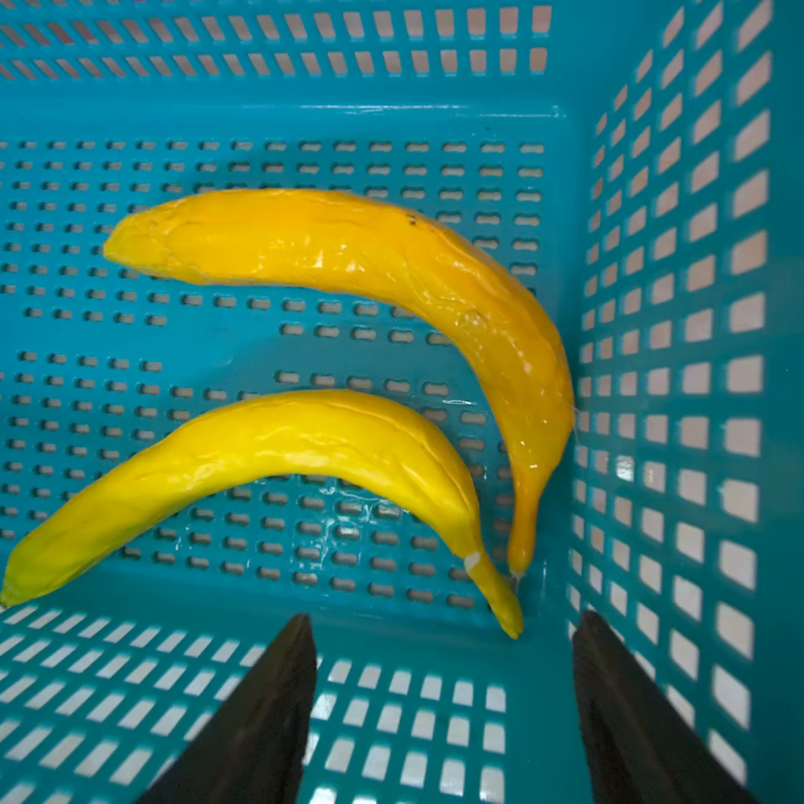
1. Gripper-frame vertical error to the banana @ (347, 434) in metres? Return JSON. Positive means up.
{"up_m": 0.003}
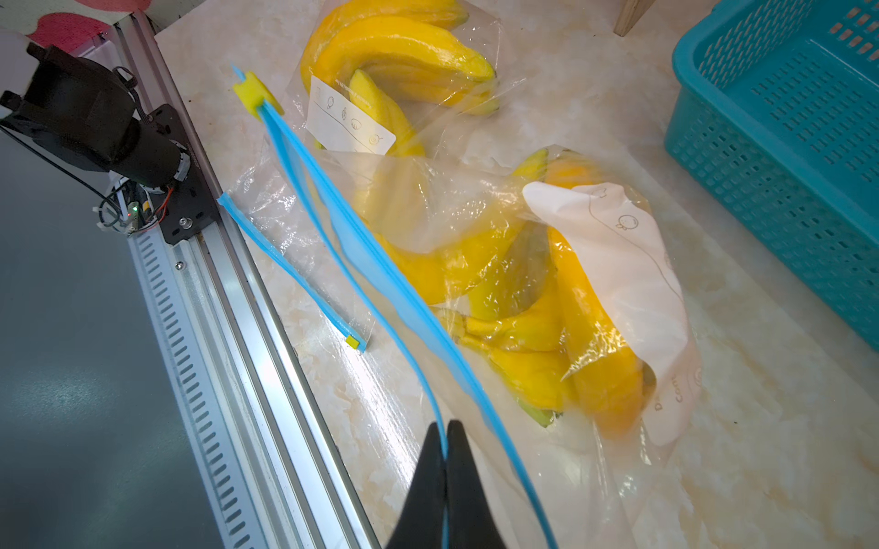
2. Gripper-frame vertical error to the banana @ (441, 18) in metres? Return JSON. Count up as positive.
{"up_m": 0.156}
